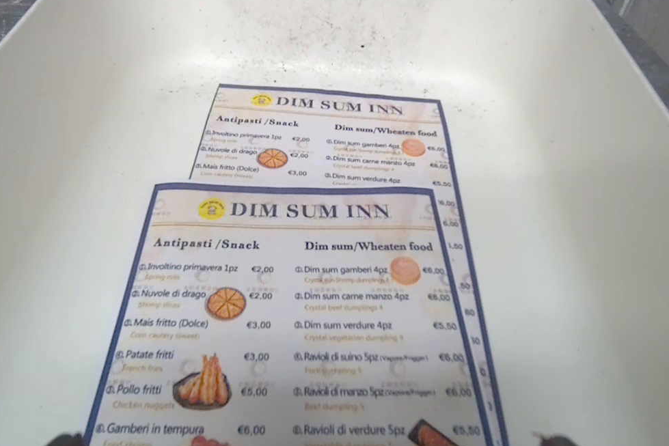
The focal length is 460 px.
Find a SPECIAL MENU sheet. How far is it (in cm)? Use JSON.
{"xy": [289, 436], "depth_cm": 15.9}
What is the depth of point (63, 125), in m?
0.21
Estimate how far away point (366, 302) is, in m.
0.19
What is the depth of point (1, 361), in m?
0.17
